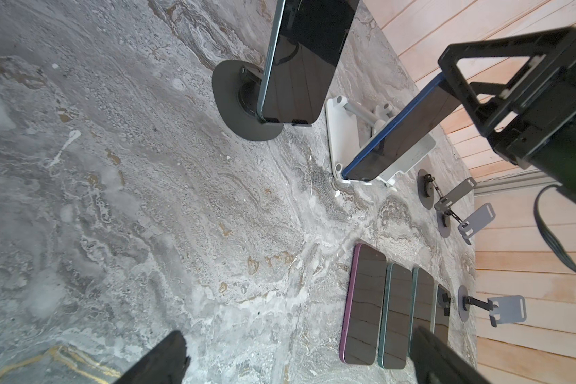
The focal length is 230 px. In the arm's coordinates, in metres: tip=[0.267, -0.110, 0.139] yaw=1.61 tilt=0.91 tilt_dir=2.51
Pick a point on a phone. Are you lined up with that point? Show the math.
Phone: pixel (359, 333)
Where the gripper would land if it went straight down: (198, 301)
Offset right in the image ≈ 0.209 m
Offset up in the image ≈ -0.059 m
Image right, in the arm's axes = (cos(yaw), sin(yaw)) = (cos(1.61), sin(1.61)) = (-0.039, 0.999)
Image up, in the arm's axes = (-sin(yaw), cos(yaw)) = (-0.999, -0.039)
Move = offset right × image right + offset up × image up = 0.209 × (-0.039, 0.999) + (-0.059) × (-0.999, -0.039) = (0.051, 0.211) m
New position = tip + move = (0.267, -0.110) + (0.051, 0.211) = (0.318, 0.101) m
Distance to move = √(0.051² + 0.211²) = 0.217 m
Lined up (within 0.02 m)? 0.217 ≥ 0.02, so no
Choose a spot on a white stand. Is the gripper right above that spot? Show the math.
White stand: pixel (343, 109)
Where the gripper would land if it went straight down: (198, 301)
Offset right in the image ≈ 0.182 m
Offset up in the image ≈ 0.236 m
Image right, in the arm's axes = (cos(yaw), sin(yaw)) = (cos(1.61), sin(1.61)) = (-0.039, 0.999)
Image up, in the arm's axes = (-sin(yaw), cos(yaw)) = (-0.999, -0.039)
Move = offset right × image right + offset up × image up = 0.182 × (-0.039, 0.999) + 0.236 × (-0.999, -0.039) = (-0.243, 0.173) m
New position = tip + move = (0.267, -0.110) + (-0.243, 0.173) = (0.024, 0.063) m
Distance to move = √((-0.243)² + 0.173²) = 0.298 m
Lined up (within 0.02 m)? 0.298 ≥ 0.02, so no
